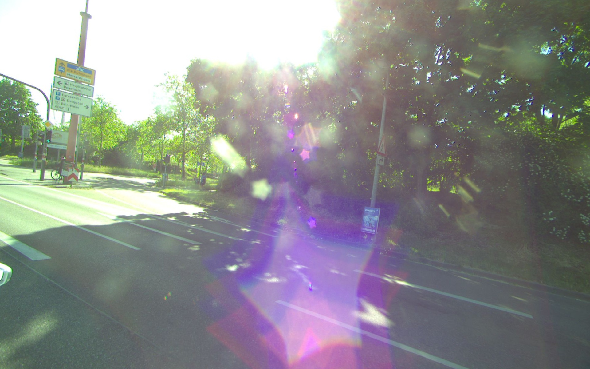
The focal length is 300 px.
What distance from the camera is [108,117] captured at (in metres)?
46.3

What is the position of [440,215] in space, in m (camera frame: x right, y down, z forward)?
(5.72, 0.86, 12.02)

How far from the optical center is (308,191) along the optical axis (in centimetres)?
1599

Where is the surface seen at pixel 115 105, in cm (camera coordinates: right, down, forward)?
(-2687, -1246, 4512)

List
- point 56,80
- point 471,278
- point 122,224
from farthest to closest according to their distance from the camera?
point 56,80 > point 122,224 > point 471,278

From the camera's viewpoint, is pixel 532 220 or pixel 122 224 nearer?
pixel 122 224

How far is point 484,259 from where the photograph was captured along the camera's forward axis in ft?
32.2

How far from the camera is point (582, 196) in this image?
1070 centimetres

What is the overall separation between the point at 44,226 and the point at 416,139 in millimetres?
12375

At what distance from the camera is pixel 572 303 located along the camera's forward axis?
6.53m

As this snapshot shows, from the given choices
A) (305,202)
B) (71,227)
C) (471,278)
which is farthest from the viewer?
(305,202)

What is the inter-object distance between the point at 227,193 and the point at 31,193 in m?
10.6

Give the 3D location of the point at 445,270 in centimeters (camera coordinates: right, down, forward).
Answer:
(406, 204, 826)

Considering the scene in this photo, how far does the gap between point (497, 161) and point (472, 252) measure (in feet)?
15.1

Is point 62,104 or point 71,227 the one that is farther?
point 62,104

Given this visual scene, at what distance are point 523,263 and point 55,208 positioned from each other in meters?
14.9

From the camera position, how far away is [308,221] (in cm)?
1397

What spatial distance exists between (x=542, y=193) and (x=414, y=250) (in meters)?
5.78

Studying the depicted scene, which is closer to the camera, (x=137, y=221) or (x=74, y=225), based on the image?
(x=74, y=225)

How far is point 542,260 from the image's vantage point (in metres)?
9.85

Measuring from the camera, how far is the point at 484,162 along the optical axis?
12939 mm

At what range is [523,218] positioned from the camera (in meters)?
10.7

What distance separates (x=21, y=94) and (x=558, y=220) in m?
80.6
